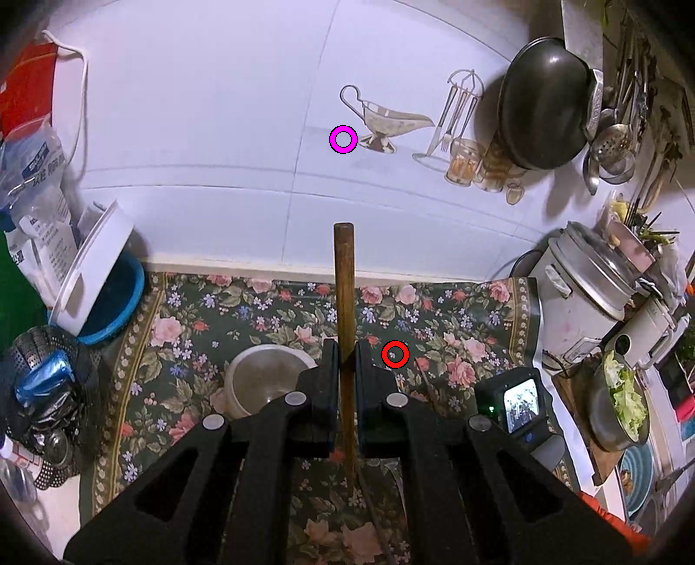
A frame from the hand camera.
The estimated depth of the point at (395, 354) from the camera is 15.7 inches.
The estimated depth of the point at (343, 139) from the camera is 12.1 inches.
